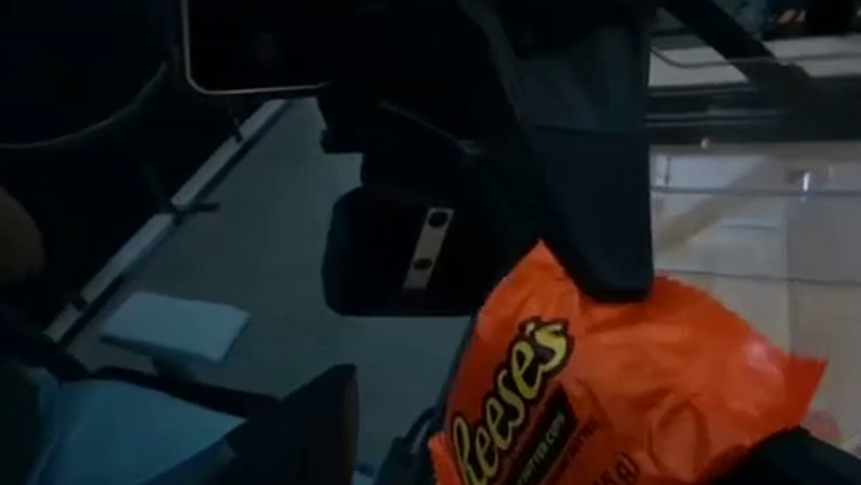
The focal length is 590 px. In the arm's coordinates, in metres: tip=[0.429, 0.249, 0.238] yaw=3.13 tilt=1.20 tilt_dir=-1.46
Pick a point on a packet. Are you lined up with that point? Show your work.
Packet: pixel (607, 430)
Spot straight below the gripper: (487, 385)
Offset right in the picture ≈ 0.018 m
Offset up in the picture ≈ -0.022 m
Picture right, in the arm's axes = (cos(yaw), sin(yaw)) = (cos(3.13), sin(3.13)) = (-1.000, 0.012)
Picture up, in the arm's axes = (-sin(yaw), cos(yaw)) = (-0.012, -1.000)
Move = offset right × picture right + offset up × picture up = 0.018 × (-1.000, 0.012) + (-0.022) × (-0.012, -1.000) = (-0.018, 0.022) m
Target = tip + move = (0.429, 0.249) + (-0.018, 0.022) = (0.411, 0.271) m
Length of the move = √((-0.018)² + 0.022²) = 0.028 m
Lined up (within 0.02 m)? 0.028 ≥ 0.02, so no
